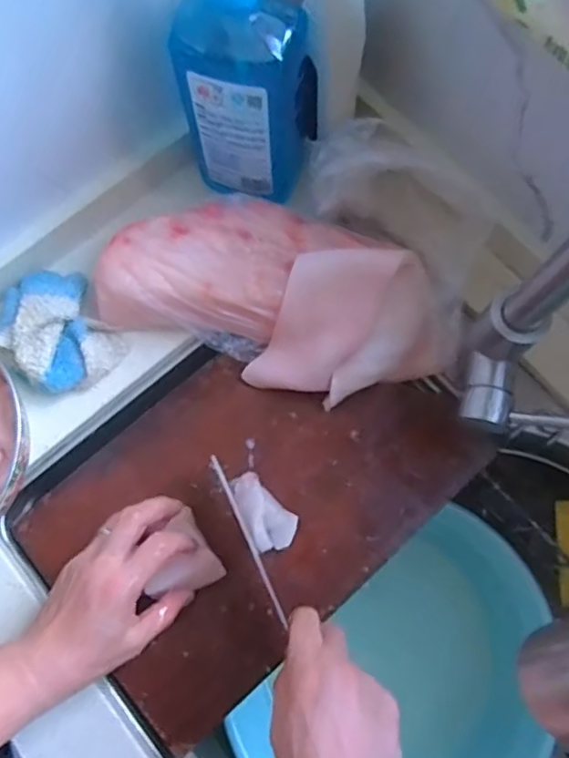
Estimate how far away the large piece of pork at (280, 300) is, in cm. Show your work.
Opposite edges: (109, 243), (451, 358)
Actual size ≈ 31.8 cm
Size in the image = √((451 − 109)² + (358 − 243)²) = 361 px
Focal length ≈ 590 px
Depth = focal length × actual size / size in the image = 590 × 31.8 / 361 = 52.0 cm
